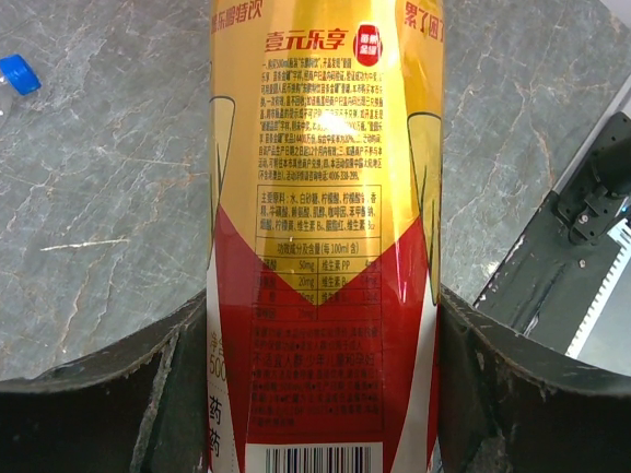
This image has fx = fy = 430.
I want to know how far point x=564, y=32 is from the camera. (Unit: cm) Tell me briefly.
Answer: Point x=564, y=32 appears at a camera distance of 57.9 centimeters.
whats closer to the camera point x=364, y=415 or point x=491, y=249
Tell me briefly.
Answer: Looking at point x=364, y=415 and point x=491, y=249, the camera sits closer to point x=364, y=415.
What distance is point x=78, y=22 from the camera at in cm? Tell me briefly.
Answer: Point x=78, y=22 appears at a camera distance of 42.2 centimeters.
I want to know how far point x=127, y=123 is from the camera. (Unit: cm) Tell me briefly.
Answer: Along the camera's viewing axis, point x=127, y=123 is 40.9 centimeters out.
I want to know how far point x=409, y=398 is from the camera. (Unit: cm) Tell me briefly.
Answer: The estimated depth of point x=409, y=398 from the camera is 10.4 centimeters.
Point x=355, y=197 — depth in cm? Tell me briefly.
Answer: Point x=355, y=197 lies at roughly 9.7 centimeters from the camera.
